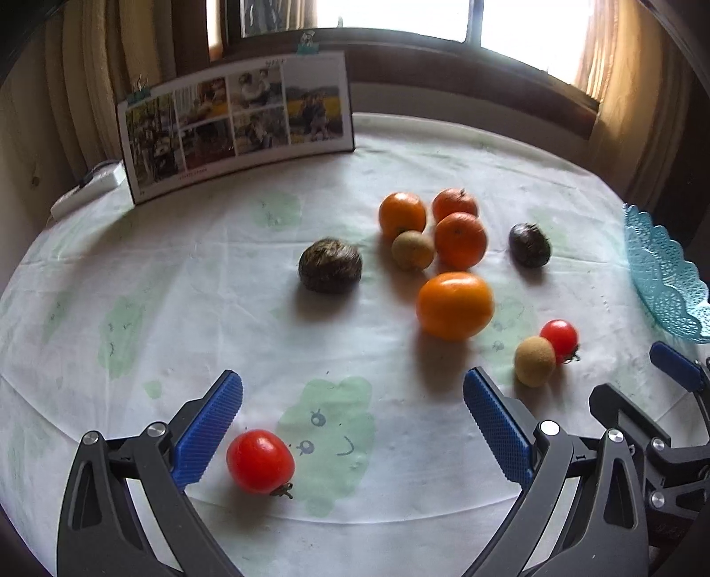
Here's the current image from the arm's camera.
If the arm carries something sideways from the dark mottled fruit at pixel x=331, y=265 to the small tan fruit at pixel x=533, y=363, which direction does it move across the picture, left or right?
right
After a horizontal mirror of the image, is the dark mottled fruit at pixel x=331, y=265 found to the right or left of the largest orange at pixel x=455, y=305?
right
